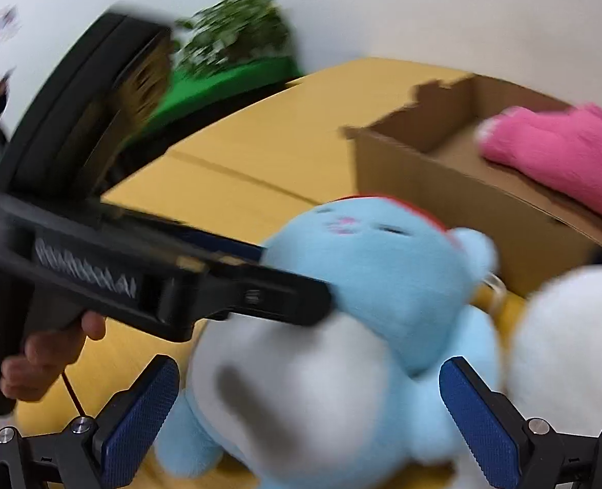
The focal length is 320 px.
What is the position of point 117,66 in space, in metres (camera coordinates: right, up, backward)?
(-0.063, 0.062, -0.082)

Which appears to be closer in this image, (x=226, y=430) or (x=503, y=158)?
(x=226, y=430)

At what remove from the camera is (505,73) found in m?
0.65

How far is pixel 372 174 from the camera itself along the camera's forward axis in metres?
0.25

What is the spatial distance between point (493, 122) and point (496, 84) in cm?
13.1

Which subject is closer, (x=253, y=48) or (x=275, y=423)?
(x=275, y=423)

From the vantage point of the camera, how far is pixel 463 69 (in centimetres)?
73.2

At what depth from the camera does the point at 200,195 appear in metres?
0.37

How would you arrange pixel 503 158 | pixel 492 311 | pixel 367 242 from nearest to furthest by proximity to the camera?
pixel 367 242 < pixel 492 311 < pixel 503 158

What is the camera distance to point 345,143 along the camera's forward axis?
41.1 centimetres

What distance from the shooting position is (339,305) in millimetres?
118

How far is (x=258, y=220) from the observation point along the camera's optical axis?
310 millimetres

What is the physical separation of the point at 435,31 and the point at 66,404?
1095 millimetres

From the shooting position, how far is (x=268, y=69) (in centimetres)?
106.0

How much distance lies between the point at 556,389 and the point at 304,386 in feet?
0.35

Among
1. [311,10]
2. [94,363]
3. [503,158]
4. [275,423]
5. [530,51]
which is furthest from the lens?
[311,10]

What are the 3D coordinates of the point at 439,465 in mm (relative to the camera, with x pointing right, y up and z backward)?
(76, -120, -129)

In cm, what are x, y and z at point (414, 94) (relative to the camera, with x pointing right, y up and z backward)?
(12.3, 16.6, -30.4)

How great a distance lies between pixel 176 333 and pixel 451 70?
37.62 inches

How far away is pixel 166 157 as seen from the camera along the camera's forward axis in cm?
49.3

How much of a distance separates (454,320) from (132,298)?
0.13 meters

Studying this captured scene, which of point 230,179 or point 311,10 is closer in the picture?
point 230,179

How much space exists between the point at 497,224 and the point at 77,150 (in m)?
0.23
